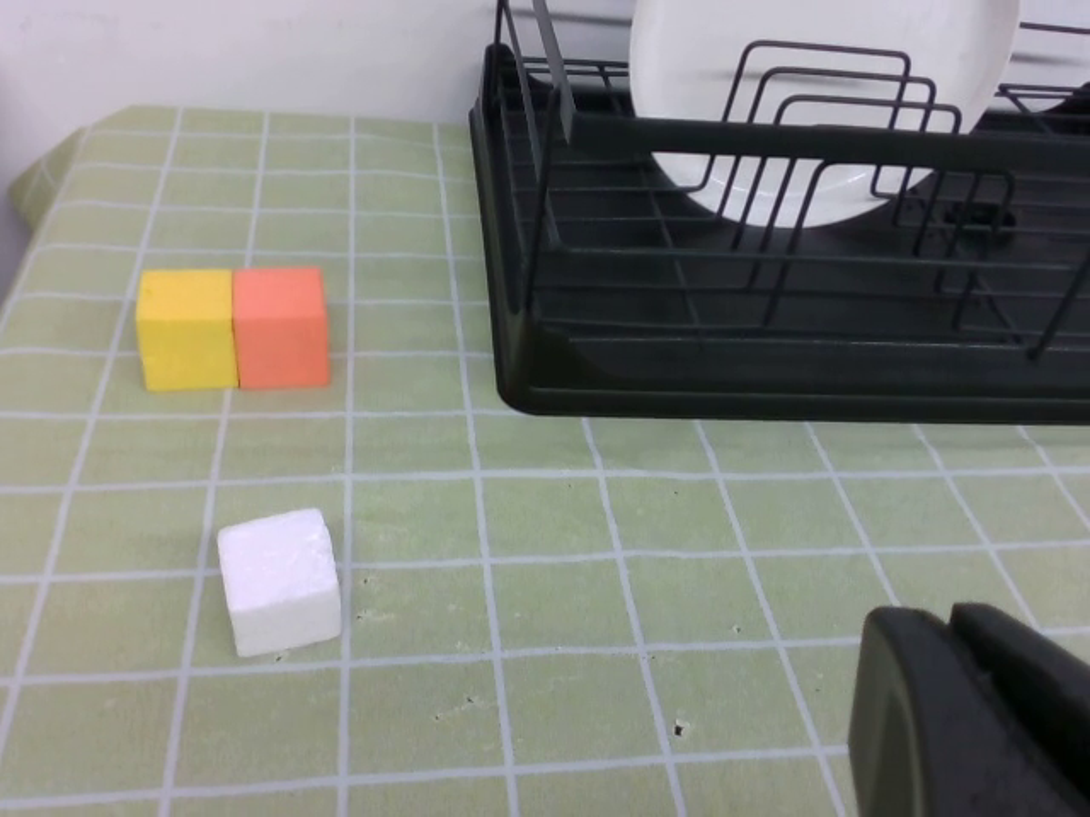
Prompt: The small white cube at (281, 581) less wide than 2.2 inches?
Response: Yes

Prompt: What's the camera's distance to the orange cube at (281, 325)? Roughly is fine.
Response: 16 inches

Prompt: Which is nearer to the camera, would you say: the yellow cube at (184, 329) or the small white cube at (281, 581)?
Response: The small white cube

